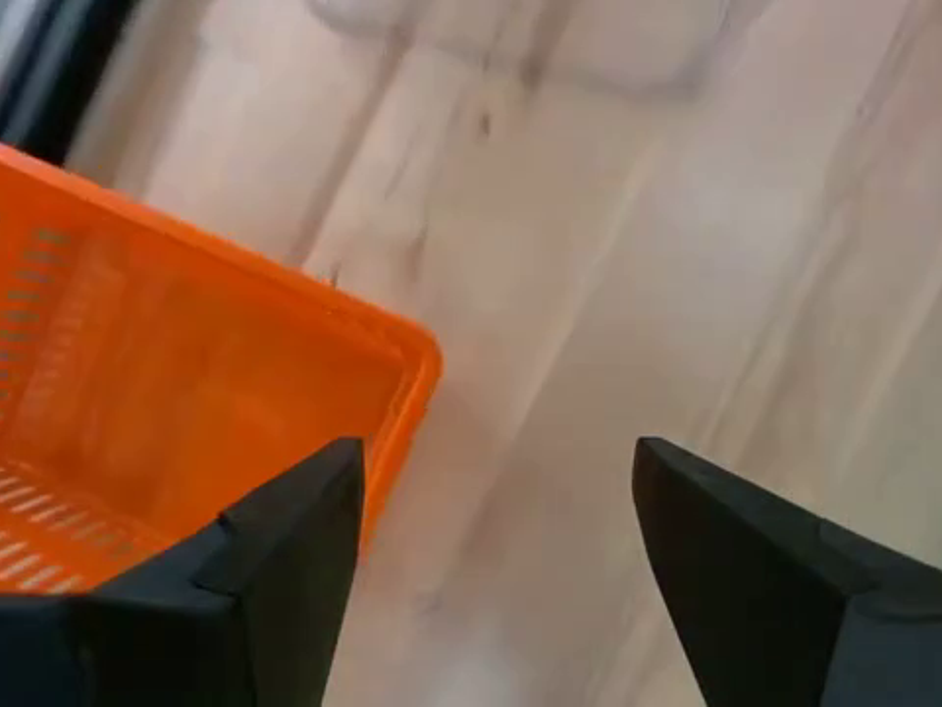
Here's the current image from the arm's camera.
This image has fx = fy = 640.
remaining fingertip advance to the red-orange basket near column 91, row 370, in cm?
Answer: 11.2 cm
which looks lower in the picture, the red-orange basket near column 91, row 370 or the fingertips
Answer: the fingertips
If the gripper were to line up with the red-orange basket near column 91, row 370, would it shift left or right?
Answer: left
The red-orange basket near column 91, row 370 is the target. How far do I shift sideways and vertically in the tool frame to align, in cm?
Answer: left by 13.8 cm and down by 2.5 cm
